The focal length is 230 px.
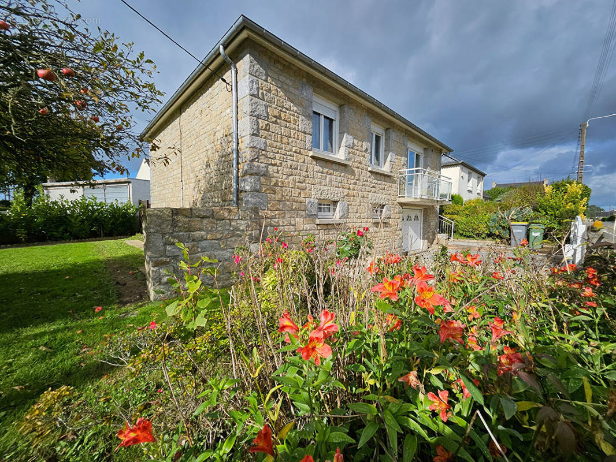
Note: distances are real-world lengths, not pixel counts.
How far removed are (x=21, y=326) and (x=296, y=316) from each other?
3770mm

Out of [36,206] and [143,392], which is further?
[36,206]

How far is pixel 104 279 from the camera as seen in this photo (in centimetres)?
475

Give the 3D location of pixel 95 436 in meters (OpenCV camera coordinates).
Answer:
(-1.42, 1.37, 1.53)

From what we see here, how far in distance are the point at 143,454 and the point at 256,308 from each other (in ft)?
3.78

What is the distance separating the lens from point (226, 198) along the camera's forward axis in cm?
554

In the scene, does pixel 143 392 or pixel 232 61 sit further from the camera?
pixel 232 61

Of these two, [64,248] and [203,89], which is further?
[64,248]

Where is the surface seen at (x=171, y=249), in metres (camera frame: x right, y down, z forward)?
(-2.27, 0.30, 3.82)

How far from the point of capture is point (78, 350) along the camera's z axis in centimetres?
242

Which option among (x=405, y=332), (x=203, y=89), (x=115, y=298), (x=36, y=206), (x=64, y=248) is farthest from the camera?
(x=36, y=206)

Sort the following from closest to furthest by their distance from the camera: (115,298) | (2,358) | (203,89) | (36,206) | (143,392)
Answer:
(143,392) < (2,358) < (115,298) < (203,89) < (36,206)

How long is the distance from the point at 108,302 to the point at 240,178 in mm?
3142

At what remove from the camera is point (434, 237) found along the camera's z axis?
1182 centimetres

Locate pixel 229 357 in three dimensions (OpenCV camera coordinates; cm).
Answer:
(-69, 110, 199)

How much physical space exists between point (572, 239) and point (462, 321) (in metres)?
7.42

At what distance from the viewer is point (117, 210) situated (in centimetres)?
1220

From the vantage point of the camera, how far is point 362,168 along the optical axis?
7.45 metres

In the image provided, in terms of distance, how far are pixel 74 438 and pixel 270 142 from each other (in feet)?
16.5

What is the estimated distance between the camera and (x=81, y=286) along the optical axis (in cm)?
432

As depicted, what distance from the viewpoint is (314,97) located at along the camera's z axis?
245 inches

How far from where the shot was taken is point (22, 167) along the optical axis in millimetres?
3848

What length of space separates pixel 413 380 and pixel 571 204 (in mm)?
16131
